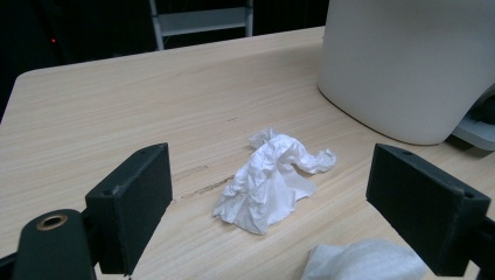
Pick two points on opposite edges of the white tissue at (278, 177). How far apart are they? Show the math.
Real span ≈ 7.5 cm
Opposite edges: (251, 231), (297, 140)
Span in the image = √((297 − 251)² + (231 − 140)²) = 102 px
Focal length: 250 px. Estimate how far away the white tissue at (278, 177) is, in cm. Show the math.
Distance = focal length × real span / span in the image = 250 × 7.5 / 102 = 18.4 cm
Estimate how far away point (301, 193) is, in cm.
20.3
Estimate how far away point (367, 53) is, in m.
0.25
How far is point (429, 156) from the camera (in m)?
0.25
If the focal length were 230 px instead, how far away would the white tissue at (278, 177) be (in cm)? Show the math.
Distance = focal length × real span / span in the image = 230 × 7.5 / 102 = 16.9 cm
